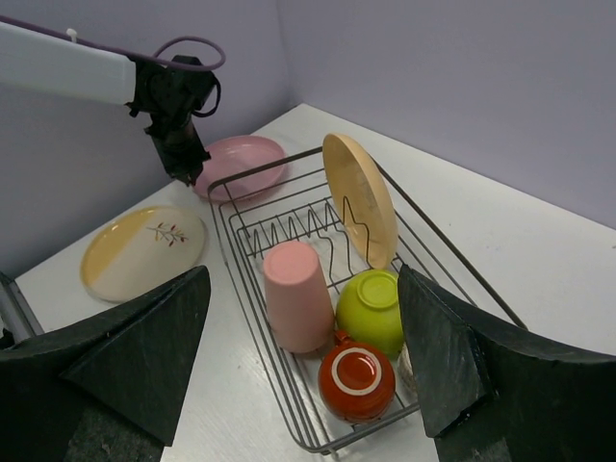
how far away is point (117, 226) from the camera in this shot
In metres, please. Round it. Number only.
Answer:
0.69
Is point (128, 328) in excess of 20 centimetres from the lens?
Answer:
No.
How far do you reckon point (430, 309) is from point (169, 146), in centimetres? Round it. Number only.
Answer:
57
